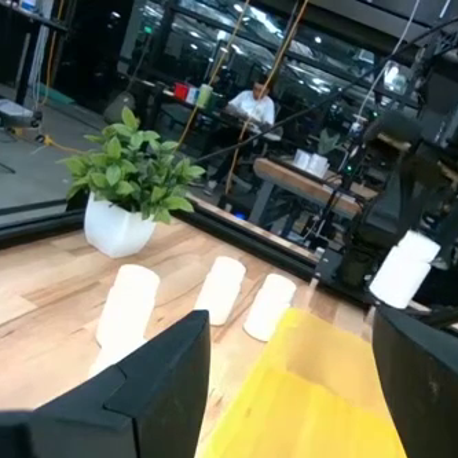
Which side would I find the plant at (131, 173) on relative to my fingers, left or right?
left
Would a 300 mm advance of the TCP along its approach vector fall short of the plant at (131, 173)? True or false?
true
